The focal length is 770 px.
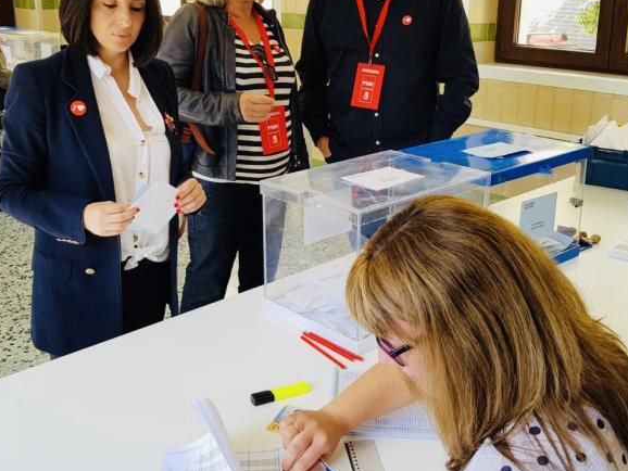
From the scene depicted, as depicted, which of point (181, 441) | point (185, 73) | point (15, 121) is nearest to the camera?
point (181, 441)

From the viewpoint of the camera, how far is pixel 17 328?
3129 mm

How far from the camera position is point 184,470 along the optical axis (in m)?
1.13

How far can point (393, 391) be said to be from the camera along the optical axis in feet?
4.13

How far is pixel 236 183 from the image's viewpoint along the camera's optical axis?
2343mm

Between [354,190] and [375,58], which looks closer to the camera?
[354,190]

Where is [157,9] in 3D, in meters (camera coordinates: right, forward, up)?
(-0.36, 1.75, 0.53)

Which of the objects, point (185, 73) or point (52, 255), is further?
point (185, 73)

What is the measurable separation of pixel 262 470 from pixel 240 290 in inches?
54.0

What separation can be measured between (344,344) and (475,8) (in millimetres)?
2571

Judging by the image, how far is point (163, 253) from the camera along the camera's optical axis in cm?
186

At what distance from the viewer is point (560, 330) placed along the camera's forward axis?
794 mm

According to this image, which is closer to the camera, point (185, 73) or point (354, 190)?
point (354, 190)

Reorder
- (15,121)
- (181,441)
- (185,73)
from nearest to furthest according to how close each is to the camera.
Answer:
1. (181,441)
2. (15,121)
3. (185,73)

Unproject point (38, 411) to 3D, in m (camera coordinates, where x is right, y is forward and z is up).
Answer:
(-0.46, 1.29, -0.29)

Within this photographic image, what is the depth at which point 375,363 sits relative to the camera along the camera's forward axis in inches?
58.1

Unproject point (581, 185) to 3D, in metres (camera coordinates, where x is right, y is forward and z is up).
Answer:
(0.78, 2.24, 0.15)

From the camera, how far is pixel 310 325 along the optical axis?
63.3 inches

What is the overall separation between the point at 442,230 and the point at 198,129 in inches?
62.6

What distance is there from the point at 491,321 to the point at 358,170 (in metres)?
1.07

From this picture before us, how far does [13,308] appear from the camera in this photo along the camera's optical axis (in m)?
3.31

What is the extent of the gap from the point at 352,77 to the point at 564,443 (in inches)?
77.4

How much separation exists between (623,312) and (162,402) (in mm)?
1018
